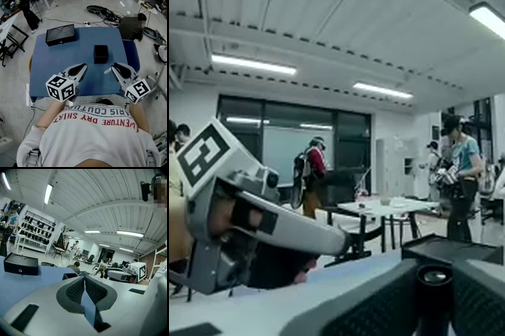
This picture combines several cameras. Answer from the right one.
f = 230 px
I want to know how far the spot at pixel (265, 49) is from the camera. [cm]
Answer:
327.2 cm
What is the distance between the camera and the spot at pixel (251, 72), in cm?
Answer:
412.3 cm
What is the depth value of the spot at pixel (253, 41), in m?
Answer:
2.780 m
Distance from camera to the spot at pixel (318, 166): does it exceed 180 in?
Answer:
No
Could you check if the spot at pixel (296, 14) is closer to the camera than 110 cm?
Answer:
No
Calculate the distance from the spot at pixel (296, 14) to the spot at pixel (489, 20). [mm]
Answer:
2098 mm
